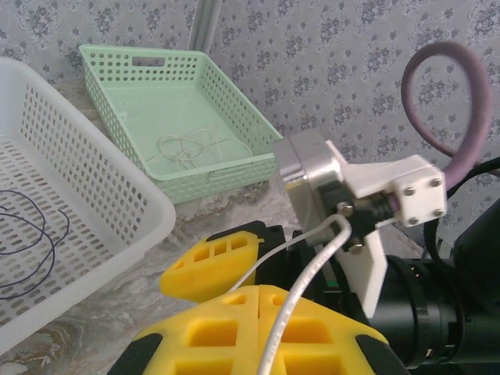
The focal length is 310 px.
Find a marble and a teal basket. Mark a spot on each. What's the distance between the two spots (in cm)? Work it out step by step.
Marble: at (82, 343), depth ≈ 30.7 cm
Teal basket: at (150, 94), depth ≈ 63.2 cm
Difference across the image ≈ 35.4 cm
Depth difference = 63.2 − 30.7 = 32.5 cm
Distance = √(difference across the image² + depth difference²) = √(35.4² + 32.5²) = 48.1 cm
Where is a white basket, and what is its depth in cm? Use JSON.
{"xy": [58, 160], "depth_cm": 40.5}
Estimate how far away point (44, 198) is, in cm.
39.2
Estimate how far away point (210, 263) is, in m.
0.18
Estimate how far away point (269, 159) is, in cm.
50.5
